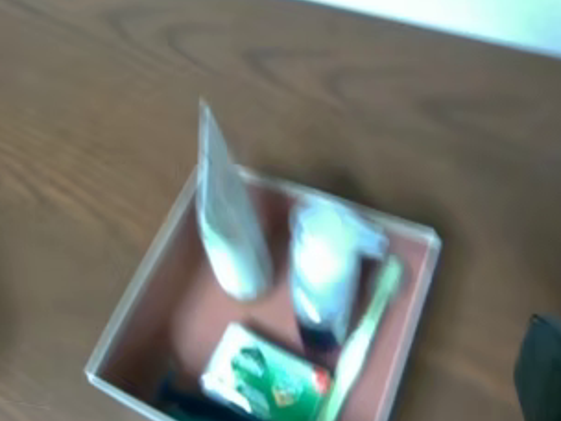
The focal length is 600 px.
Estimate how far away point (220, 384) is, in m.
0.46
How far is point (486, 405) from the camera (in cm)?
44.4
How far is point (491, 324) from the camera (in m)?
0.48
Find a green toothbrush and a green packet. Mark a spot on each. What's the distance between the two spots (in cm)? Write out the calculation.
Green toothbrush: at (351, 357), depth ≈ 46.2 cm
Green packet: at (257, 379), depth ≈ 45.2 cm
Gap across the image ≈ 7.5 cm
Depth gap = 46.2 - 45.2 = 1.0 cm
Straight-line distance = √(gap across the image² + depth gap²) = √(7.5² + 1.0²) = 7.6 cm
